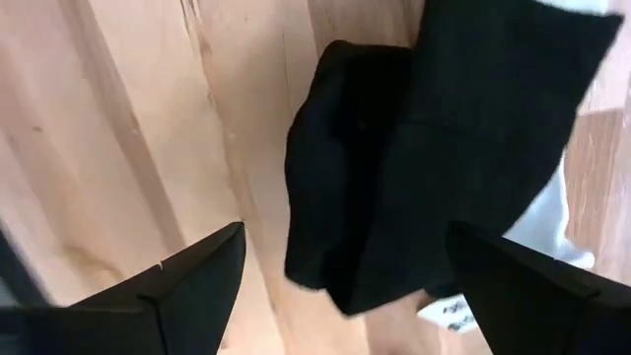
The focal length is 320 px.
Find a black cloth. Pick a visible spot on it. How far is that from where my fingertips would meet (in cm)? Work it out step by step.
Where the fingertips would meet: at (352, 233), depth ≈ 10.9 cm
Black cloth: at (433, 148), depth ≈ 13.1 cm
Forward = object depth - fingertip depth = 13.1 - 10.9 = 2.2 cm
Right of the fingertips ≈ 3.5 cm
Down from the fingertips ≈ -3.1 cm
Total distance = sqrt(forward^2 + right^2 + down^2) = sqrt(2.2^2 + 3.5^2 + (-3.1)^2) = 5.2 cm
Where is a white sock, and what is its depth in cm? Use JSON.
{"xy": [552, 222], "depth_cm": 15.7}
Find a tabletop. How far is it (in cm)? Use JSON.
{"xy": [117, 128], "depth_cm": 15.9}
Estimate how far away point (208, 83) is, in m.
0.150
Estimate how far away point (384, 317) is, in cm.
20.1
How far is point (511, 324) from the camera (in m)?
0.077
